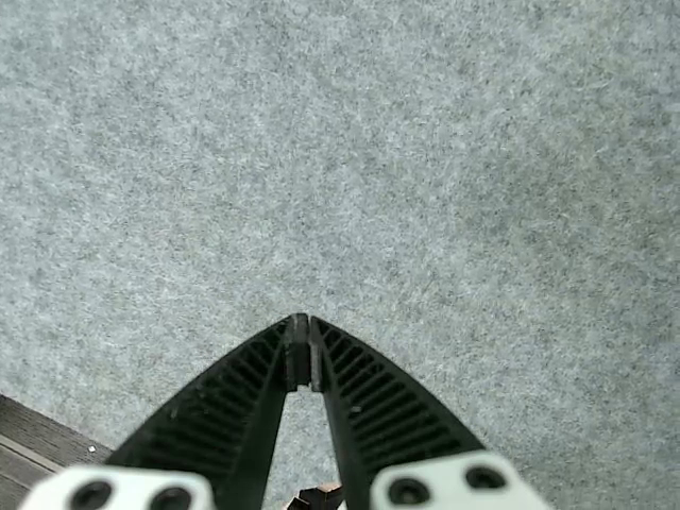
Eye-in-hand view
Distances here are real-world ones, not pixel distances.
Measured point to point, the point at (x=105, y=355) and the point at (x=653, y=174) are 29.7 cm apart.
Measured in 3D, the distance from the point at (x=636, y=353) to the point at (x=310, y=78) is 21.7 cm.
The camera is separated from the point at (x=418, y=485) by 7.2 cm.
